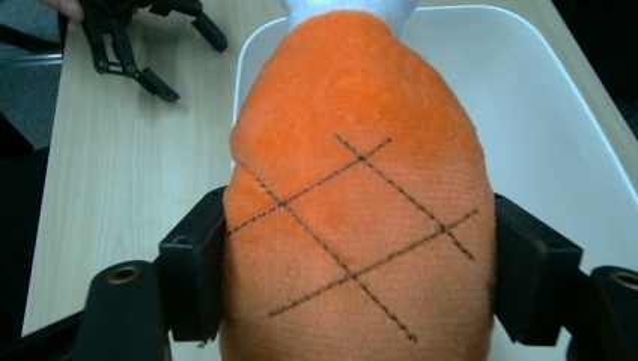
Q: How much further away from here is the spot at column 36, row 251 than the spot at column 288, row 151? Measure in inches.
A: 8.2
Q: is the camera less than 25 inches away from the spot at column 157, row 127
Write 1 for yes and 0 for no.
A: 1
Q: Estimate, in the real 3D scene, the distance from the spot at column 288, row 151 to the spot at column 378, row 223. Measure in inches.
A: 1.0
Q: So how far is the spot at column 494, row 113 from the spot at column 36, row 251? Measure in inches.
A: 15.9
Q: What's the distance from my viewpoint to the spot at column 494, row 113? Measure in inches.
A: 10.4
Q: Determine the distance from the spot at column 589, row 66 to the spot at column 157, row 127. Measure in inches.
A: 19.9
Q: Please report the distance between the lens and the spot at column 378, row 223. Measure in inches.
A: 2.7
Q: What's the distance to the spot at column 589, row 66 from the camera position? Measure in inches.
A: 15.5
